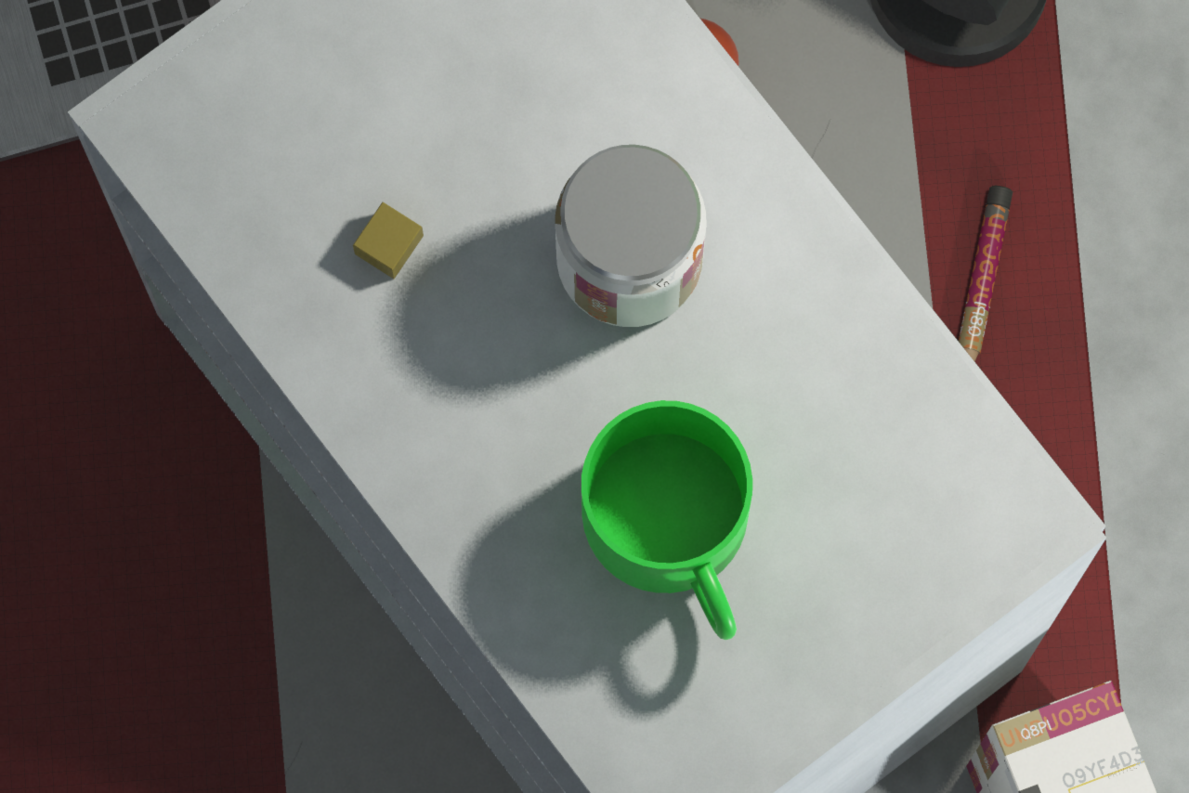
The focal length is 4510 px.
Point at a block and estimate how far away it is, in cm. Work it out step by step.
Position in the image: (388, 240)
Endpoints: (371, 265), (404, 216)
Apparent span = √((404 − 371)² + (265 − 216)²) = 59 px
Real span ≈ 3.1 cm
Distance = focal length × real span / apparent span = 4510 × 3.1 / 59 = 237.0 cm
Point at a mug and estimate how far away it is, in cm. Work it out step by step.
Position in the image: (669, 501)
Endpoints: (654, 591), (676, 402)
Apparent span = √((676 − 654)² + (591 − 402)²) = 190 px
Real span ≈ 10.1 cm
Distance = focal length × real span / apparent span = 4510 × 10.1 / 190 = 239.7 cm
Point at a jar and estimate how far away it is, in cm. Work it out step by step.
Position in the image: (630, 236)
Endpoints: (555, 235), (704, 235)
Apparent span = 704 − 555 = 149 px
Real span ≈ 7.5 cm
Distance = focal length × real span / apparent span = 4510 × 7.5 / 149 = 227.0 cm
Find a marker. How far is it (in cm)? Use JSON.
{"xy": [985, 269], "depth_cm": 284.1}
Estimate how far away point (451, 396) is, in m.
2.345
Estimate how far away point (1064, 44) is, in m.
3.521
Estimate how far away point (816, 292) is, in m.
2.356
